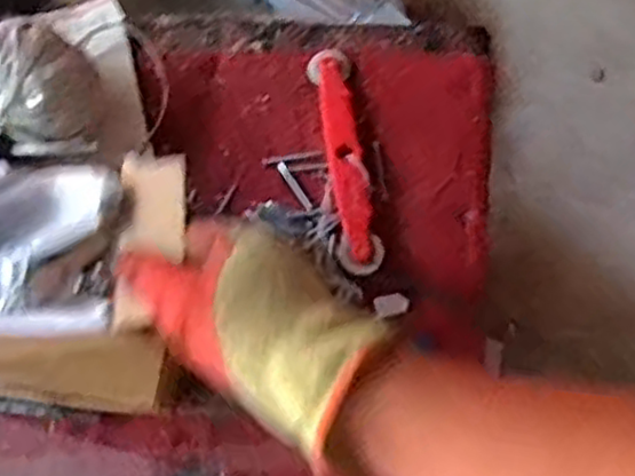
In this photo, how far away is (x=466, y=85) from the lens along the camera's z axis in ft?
2.158

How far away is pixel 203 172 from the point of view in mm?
673

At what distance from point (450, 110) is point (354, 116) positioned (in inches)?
3.07

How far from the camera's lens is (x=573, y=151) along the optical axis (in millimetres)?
1408

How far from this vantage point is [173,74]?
27.18 inches

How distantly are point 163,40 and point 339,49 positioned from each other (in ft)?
0.517

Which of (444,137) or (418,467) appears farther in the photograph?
(444,137)

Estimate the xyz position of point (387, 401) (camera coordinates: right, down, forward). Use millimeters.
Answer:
(36, 84, 415)

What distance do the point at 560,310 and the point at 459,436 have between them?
1.114 meters

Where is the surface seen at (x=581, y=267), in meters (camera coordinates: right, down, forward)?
(0.472, 0.052, 1.427)

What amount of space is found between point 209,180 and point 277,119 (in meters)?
0.076

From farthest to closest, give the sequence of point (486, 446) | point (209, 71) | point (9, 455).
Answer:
point (209, 71) > point (9, 455) > point (486, 446)

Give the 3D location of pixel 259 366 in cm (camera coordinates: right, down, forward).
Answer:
(-3.0, 6.7, 42.1)

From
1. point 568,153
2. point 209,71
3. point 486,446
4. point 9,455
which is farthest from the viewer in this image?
point 568,153

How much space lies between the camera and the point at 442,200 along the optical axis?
63.7 cm

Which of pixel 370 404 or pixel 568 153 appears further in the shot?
pixel 568 153

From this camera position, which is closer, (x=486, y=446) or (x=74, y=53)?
(x=486, y=446)

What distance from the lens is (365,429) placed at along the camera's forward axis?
418 millimetres

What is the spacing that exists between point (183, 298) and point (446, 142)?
11.49 inches

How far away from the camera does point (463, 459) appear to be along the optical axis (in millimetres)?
404

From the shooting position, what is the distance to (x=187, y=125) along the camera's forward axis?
0.684m

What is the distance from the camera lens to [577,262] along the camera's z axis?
56.32 inches

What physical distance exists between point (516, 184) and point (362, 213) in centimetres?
87.3
